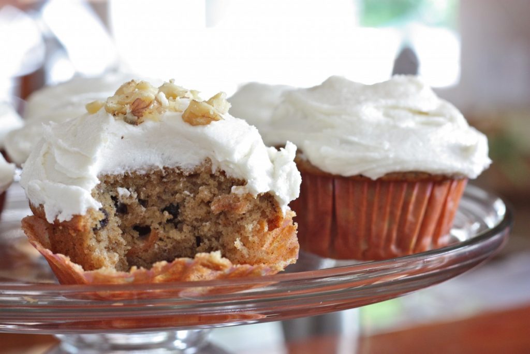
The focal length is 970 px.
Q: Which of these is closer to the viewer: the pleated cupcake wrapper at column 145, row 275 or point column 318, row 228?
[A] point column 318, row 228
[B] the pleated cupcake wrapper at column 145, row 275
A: B
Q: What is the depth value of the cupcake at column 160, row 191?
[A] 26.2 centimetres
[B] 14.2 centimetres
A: A
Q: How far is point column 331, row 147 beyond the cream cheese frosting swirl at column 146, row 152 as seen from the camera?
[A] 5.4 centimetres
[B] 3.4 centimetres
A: A
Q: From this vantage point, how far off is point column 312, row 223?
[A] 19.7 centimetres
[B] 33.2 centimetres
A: B
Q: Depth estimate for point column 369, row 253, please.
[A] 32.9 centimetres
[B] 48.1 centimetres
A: A
